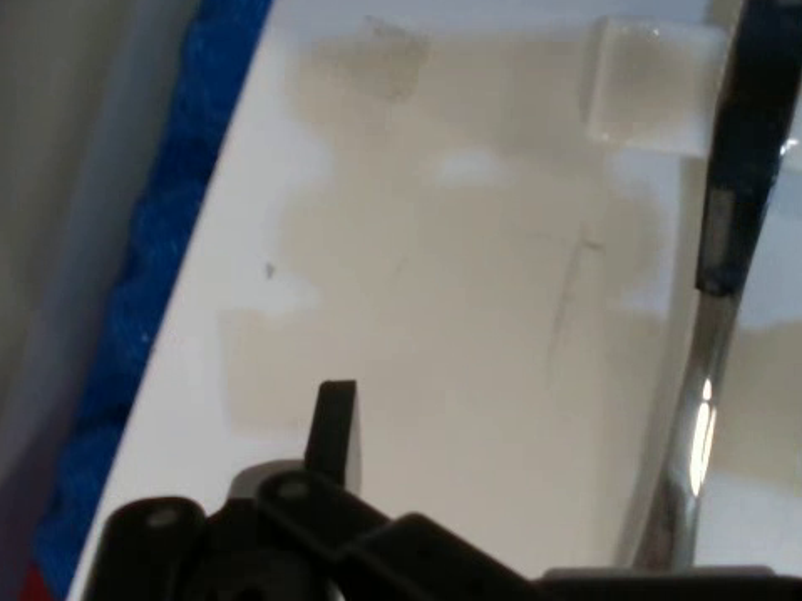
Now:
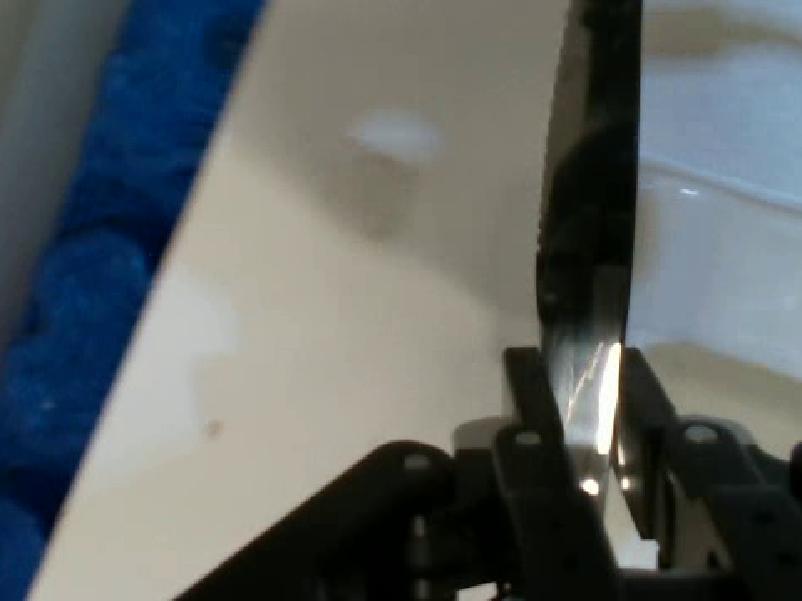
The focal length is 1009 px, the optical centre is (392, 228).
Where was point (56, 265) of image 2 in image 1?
[149, 212]
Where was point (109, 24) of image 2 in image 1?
[191, 3]
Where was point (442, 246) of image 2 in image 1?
[450, 103]
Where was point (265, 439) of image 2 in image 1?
[313, 276]
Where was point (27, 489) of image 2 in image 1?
hidden
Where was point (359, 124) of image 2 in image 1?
[378, 6]
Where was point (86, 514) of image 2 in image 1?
[172, 350]
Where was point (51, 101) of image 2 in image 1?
[142, 75]
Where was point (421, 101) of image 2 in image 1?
out of view
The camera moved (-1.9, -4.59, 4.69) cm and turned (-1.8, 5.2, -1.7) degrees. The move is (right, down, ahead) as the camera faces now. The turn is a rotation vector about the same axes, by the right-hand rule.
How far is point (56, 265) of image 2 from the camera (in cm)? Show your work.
Match in image 1: (149, 212)
Lens distortion: small
Corrected for the turn = (149, 212) rotated by (1.8, -5.2, 1.7) degrees = (50, 171)
Disparity in y = 171 - 265 = -94 px
Pixels from centre = 171 - 228 = -57 px
Depth = (focal length * move down - pixels from centre * move ahead) / disparity = (1009 * (-4.59) - (-57) * 4.69) / (-94) = (-4631.31 - (-267.33)) / (-94) = -4363.98 / (-94) = 46.4 cm
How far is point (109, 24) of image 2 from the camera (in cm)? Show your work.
Match in image 1: (191, 3)
Lens distortion: small
Corrected for the turn = (191, 3) rotated by (1.8, -5.2, 1.7) degrees = (99, -43)
Disparity in y = -43 - 24 = -67 px
Pixels from centre = -43 - 228 = -271 px
Depth = (focal length * move down - pixels from centre * move ahead) / disparity = (1009 * (-4.59) - (-271) * 4.69) / (-67) = (-4631.31 - (-1270.99)) / (-67) = -3360.32 / (-67) = 50.2 cm
